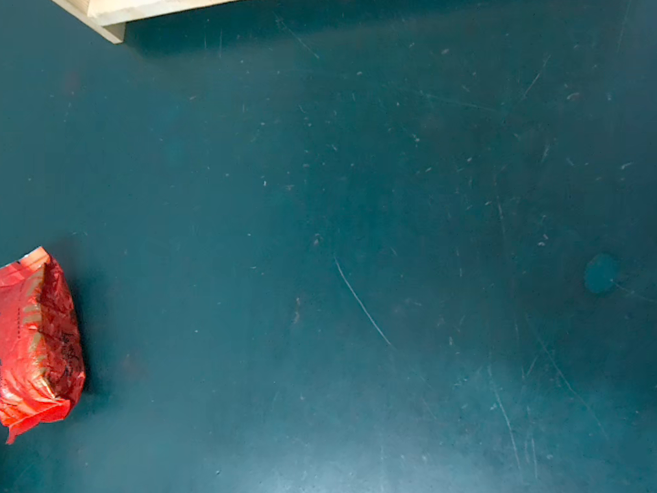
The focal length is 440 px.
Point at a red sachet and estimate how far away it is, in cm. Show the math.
Pixel: (33, 353)
Endpoints: (18, 260), (44, 421)
Span in the image = sqrt((44 - 18)^2 + (421 - 260)^2) = 163 px
Actual span ≈ 9.2 cm
Distance = focal length * actual span / span in the image = 440 * 9.2 / 163 = 24.8 cm
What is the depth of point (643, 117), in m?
0.181
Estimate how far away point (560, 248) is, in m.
0.186
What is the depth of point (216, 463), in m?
0.230
